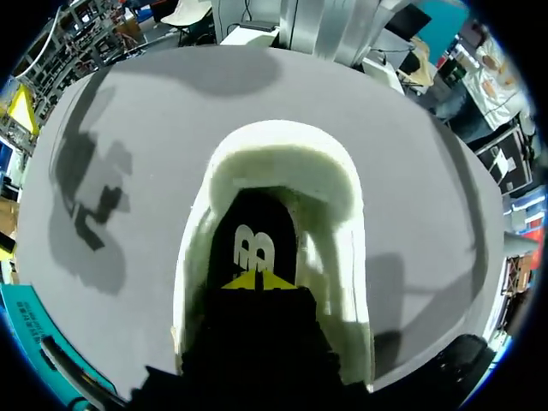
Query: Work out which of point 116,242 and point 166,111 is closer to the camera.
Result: Point 116,242.
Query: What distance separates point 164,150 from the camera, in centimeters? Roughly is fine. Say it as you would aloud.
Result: Seventeen centimetres.
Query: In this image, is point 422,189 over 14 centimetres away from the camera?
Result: Yes.
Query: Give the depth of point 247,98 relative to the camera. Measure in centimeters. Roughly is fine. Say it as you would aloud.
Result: Nineteen centimetres.
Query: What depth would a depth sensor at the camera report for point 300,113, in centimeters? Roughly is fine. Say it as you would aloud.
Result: Eighteen centimetres.
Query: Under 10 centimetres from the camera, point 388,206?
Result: No.
